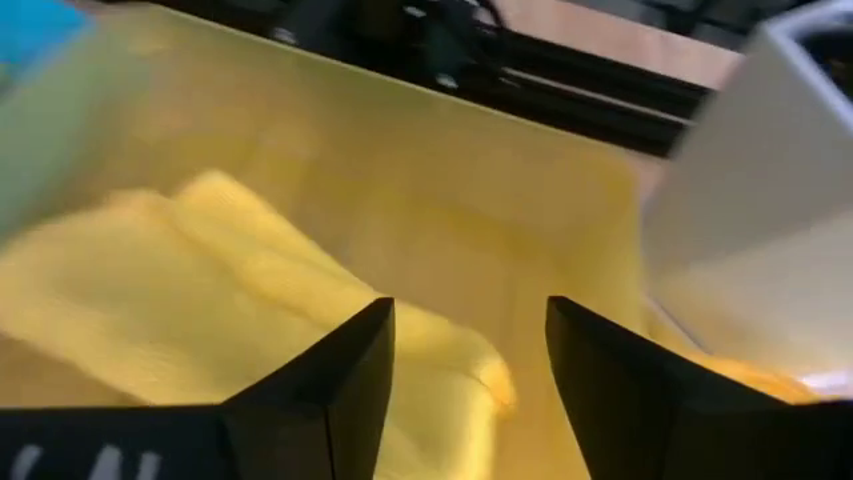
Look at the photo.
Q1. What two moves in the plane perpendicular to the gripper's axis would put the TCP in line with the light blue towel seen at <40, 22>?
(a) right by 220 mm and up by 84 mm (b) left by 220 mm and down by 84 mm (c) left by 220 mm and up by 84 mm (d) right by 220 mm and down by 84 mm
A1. c

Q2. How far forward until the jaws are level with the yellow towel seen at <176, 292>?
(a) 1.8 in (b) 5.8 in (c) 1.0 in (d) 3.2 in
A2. a

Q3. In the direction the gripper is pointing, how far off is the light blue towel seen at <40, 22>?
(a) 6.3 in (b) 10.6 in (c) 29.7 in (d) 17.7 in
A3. a

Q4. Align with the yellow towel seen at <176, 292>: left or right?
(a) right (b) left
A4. b

